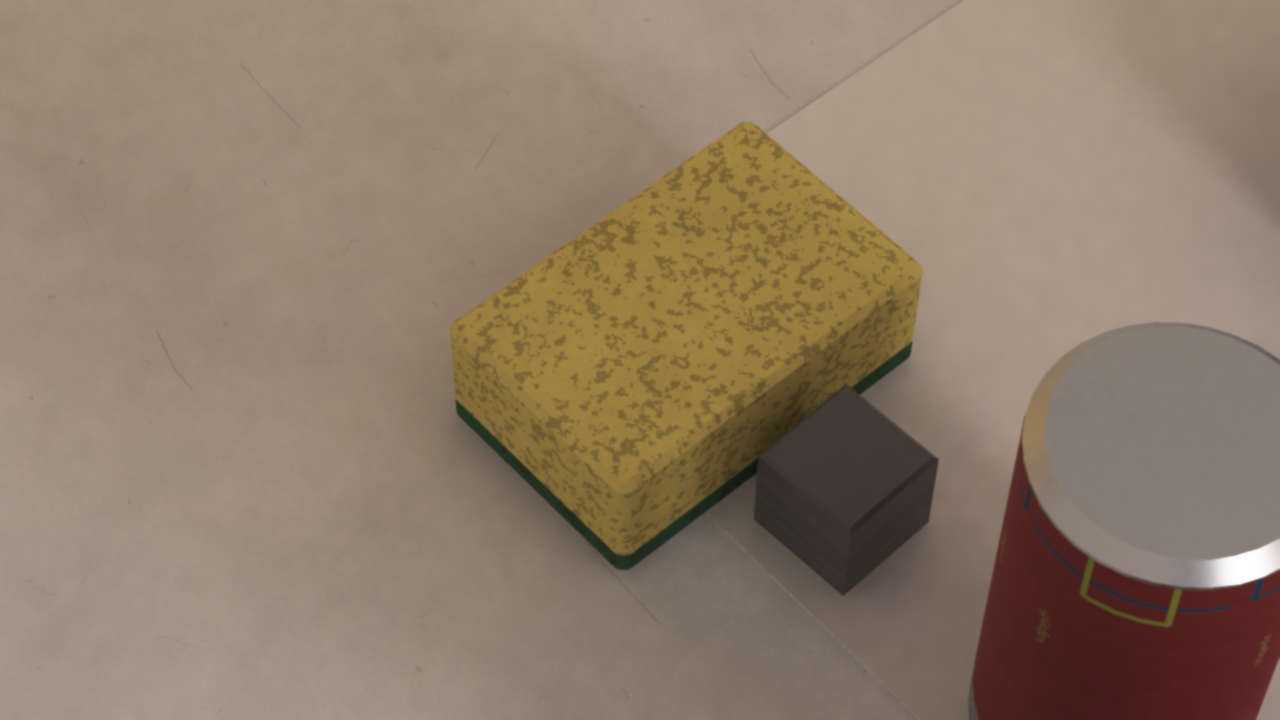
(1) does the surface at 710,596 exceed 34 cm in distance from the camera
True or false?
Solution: true
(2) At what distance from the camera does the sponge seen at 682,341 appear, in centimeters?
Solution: ~71.6 cm
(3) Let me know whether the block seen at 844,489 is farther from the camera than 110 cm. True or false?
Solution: false
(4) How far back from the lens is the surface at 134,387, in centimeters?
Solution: ~75.4 cm
